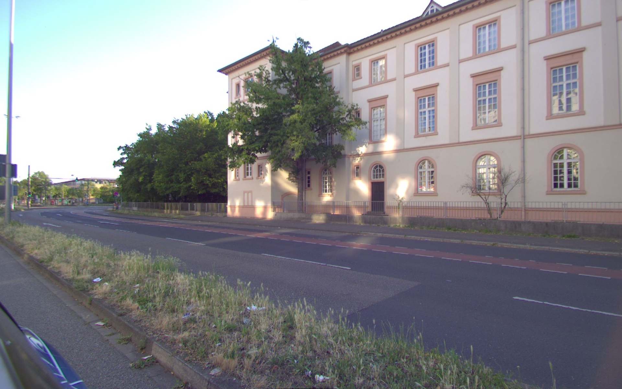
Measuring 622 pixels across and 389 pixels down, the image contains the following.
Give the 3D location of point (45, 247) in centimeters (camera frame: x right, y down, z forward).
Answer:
(-681, 137, 845)

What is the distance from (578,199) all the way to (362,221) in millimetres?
10580

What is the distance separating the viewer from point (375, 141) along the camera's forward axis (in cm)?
2346

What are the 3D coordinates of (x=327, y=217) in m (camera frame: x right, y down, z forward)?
(1.36, 1.51, 20.95)

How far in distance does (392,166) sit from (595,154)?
414 inches

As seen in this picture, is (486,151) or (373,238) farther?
(486,151)

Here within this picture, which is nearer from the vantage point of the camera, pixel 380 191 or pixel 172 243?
pixel 172 243

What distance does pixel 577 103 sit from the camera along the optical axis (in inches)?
629

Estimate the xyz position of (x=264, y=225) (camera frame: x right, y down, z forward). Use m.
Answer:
(-2.68, 2.01, 20.78)

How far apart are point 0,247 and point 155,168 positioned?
25949 mm

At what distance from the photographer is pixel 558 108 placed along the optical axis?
16.6m

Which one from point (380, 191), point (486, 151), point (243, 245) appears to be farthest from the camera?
point (380, 191)

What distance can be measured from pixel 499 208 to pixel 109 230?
21306 millimetres

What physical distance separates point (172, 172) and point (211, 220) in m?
13.5

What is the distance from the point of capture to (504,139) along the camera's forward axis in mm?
17816

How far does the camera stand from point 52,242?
373 inches

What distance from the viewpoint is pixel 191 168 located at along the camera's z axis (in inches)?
1293

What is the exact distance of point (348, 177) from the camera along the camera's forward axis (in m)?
24.9

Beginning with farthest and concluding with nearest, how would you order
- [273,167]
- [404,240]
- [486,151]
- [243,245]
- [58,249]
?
[273,167] > [486,151] > [404,240] > [243,245] > [58,249]

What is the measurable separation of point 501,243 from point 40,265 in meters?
13.5

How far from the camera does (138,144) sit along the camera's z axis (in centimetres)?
3708

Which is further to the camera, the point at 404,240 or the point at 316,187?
the point at 316,187

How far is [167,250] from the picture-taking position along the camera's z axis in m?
9.85
